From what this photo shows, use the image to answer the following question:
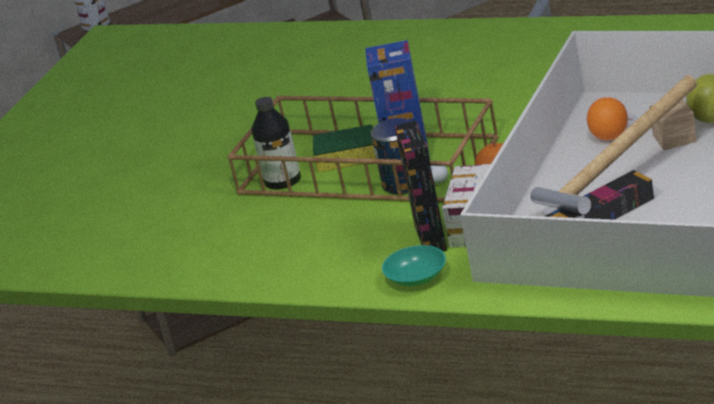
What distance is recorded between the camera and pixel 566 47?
9.984 feet

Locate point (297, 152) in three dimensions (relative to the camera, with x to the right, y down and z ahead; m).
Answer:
(-0.105, -0.087, 3.153)

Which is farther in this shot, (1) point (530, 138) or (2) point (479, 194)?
(1) point (530, 138)

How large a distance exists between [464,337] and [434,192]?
1500mm

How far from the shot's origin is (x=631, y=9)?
5.527 metres

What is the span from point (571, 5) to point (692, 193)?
292.2 centimetres

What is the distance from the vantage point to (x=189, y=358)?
4327 mm

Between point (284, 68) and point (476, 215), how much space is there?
3.089ft

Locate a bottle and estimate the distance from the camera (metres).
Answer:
[274, 144], 3.006 metres

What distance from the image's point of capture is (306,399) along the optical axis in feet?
13.416

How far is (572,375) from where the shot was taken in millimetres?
3975

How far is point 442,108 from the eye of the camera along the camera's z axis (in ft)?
10.472

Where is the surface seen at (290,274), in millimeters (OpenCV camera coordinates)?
(-106, 115, 2806)

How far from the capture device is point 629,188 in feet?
9.052

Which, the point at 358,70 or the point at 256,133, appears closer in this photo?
the point at 256,133

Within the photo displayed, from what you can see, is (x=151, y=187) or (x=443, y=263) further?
(x=151, y=187)

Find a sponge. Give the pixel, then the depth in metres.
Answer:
[343,146], 3.056 metres

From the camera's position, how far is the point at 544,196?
275.5 cm

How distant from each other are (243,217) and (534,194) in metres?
0.517
